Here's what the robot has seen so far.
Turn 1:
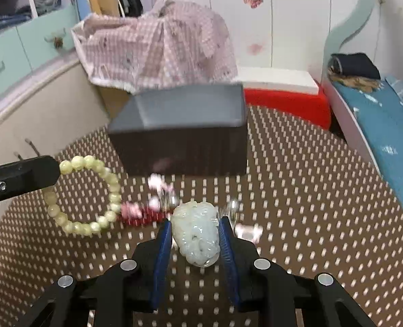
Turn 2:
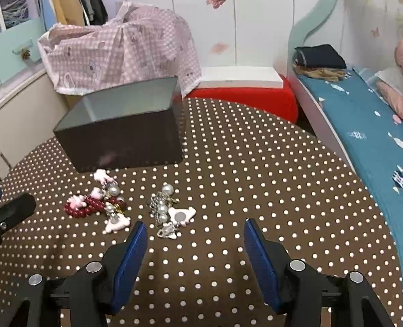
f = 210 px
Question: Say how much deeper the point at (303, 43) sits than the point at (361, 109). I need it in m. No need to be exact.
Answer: 0.33m.

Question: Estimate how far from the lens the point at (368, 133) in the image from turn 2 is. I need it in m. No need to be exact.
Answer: 0.69m.

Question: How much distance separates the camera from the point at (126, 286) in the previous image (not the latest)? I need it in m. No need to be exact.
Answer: 0.06m.

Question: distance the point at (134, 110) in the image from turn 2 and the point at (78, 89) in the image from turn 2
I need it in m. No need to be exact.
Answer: 0.80m.

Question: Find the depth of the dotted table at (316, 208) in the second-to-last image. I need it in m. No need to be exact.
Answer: 0.18m.

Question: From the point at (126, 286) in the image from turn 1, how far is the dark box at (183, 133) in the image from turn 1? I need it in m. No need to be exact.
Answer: 0.15m.

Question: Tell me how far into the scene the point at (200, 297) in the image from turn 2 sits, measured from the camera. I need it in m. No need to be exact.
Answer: 0.13m.

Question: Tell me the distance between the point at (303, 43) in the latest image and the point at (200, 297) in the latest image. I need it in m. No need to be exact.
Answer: 1.57m.

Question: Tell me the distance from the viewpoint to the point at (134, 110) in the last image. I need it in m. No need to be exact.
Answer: 0.19m.

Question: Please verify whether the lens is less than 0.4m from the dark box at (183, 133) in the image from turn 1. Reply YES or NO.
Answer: YES.

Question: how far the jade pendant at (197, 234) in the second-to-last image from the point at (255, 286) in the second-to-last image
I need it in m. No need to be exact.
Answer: 0.05m.

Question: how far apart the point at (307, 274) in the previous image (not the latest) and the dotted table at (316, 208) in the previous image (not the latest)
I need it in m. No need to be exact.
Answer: 0.07m.

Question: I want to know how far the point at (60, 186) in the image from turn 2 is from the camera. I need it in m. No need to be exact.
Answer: 0.22m.

